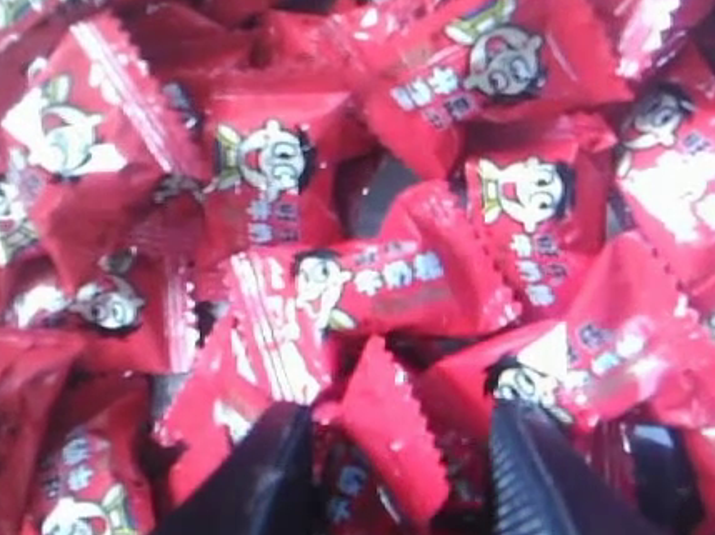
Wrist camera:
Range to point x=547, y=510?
8.6 centimetres.
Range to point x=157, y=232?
14.9 centimetres.
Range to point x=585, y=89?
12.0 centimetres.
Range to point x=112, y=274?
14.7 centimetres.
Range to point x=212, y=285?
14.8 centimetres.
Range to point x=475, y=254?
12.8 centimetres.
